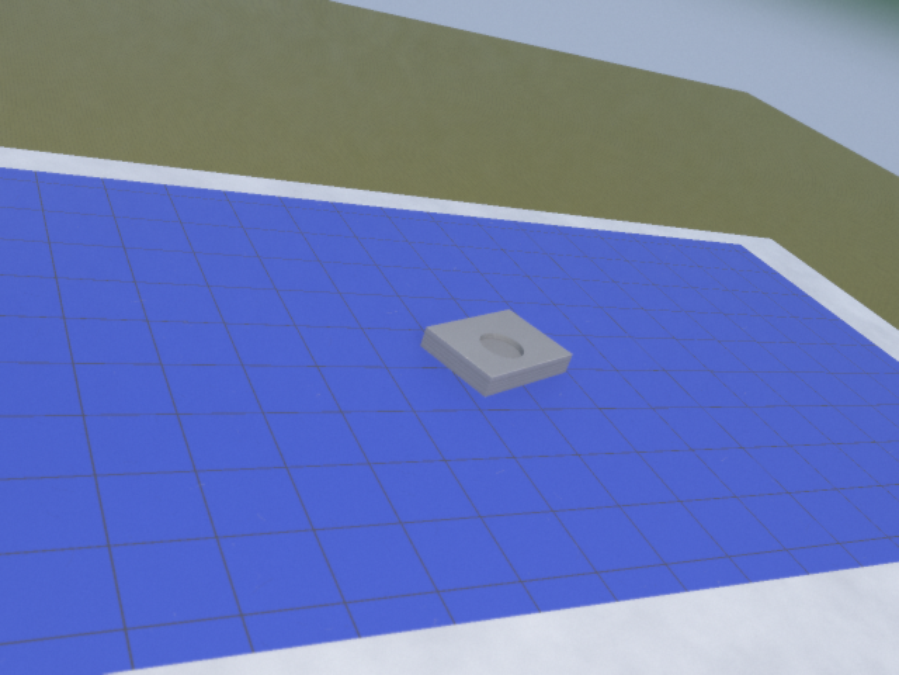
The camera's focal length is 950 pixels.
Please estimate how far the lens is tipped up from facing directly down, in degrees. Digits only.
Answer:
63
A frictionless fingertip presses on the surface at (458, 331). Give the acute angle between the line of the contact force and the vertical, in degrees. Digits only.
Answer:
0
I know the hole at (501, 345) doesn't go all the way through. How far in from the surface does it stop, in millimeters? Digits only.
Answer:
4
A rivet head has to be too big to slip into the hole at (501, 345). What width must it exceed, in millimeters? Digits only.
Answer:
28
